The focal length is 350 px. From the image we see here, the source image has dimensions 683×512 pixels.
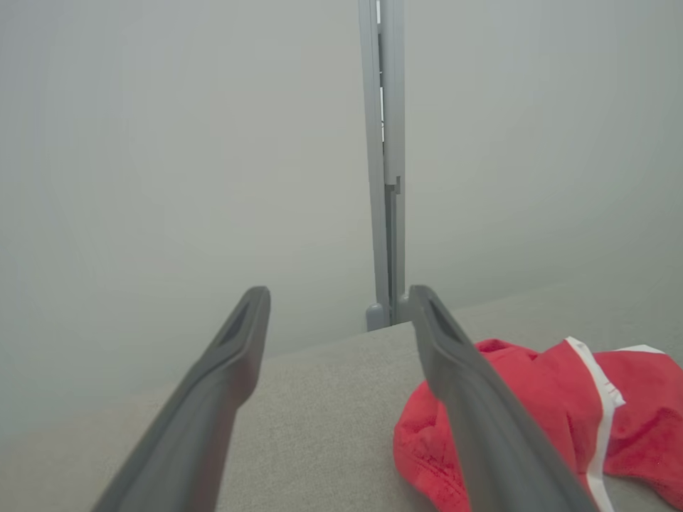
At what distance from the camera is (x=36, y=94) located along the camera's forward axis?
0.482m

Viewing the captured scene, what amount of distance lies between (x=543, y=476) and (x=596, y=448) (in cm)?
23.7

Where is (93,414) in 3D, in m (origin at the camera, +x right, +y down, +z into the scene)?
(-0.260, 0.167, 0.368)

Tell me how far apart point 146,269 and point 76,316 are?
0.147 meters

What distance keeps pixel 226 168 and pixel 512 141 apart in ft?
1.839

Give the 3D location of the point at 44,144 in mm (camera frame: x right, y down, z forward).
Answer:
(-438, -165, 506)

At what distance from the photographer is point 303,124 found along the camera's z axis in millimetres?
591

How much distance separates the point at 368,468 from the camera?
263 millimetres

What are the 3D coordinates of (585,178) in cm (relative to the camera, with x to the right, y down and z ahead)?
(55.8, -17.6, 78.7)

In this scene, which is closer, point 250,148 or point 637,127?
point 250,148

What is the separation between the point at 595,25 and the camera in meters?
0.660

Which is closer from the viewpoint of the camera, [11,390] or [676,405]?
[676,405]

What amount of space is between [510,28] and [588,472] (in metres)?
0.703

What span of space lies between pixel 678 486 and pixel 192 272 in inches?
25.53

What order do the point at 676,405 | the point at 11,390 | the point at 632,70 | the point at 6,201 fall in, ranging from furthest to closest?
the point at 632,70, the point at 11,390, the point at 6,201, the point at 676,405

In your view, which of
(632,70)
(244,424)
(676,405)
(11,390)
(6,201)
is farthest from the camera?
(632,70)

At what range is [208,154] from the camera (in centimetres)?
57.0

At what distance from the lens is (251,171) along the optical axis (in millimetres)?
597

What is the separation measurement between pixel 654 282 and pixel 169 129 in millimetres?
771

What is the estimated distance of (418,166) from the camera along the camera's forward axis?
0.679m

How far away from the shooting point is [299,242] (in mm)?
665

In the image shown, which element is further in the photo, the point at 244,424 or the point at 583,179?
the point at 583,179

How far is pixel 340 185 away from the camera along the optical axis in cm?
64.6
